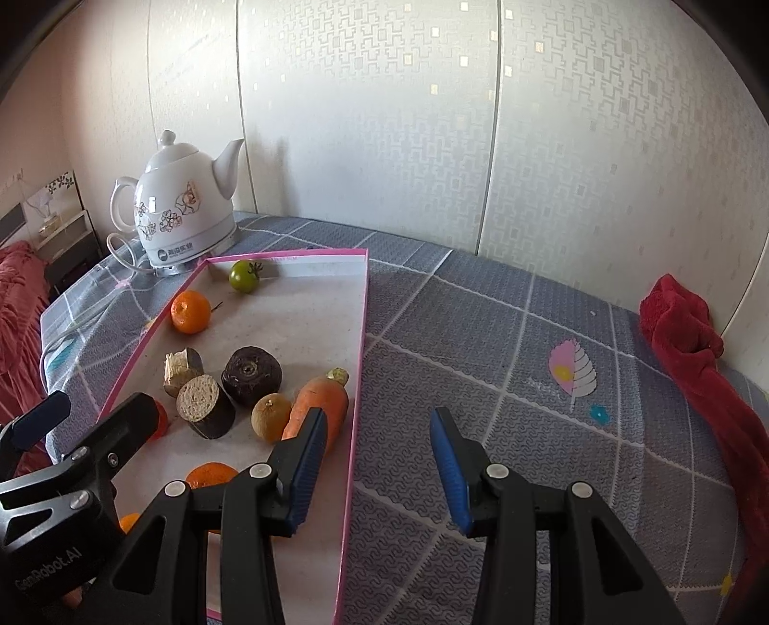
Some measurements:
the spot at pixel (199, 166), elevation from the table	123 mm
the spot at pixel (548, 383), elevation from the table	0 mm
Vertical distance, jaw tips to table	48 mm
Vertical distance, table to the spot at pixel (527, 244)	28 mm
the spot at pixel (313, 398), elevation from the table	30 mm
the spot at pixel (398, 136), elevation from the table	128 mm
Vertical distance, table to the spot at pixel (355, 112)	159 mm
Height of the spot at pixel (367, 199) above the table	38 mm
